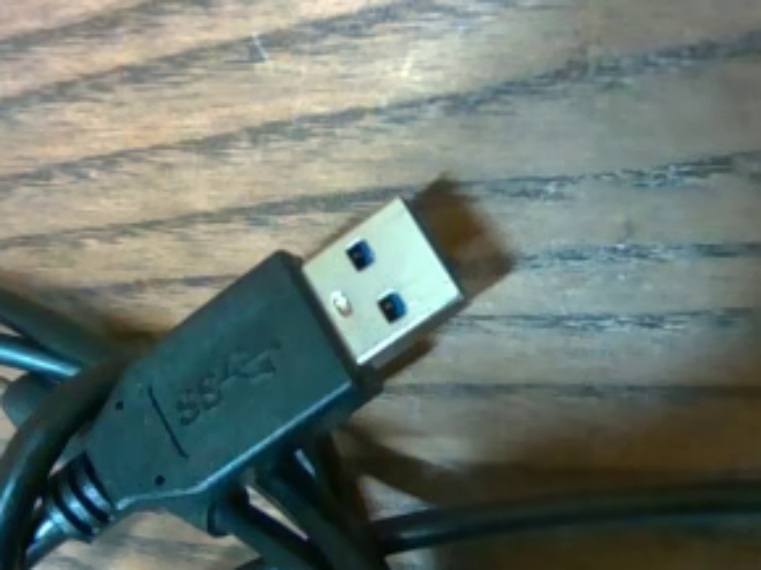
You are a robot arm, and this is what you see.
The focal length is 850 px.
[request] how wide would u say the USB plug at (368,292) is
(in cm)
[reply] Roughly 1.7 cm
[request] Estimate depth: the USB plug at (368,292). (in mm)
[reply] Roughly 83 mm
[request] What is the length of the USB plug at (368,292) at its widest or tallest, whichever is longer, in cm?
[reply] Roughly 4.9 cm
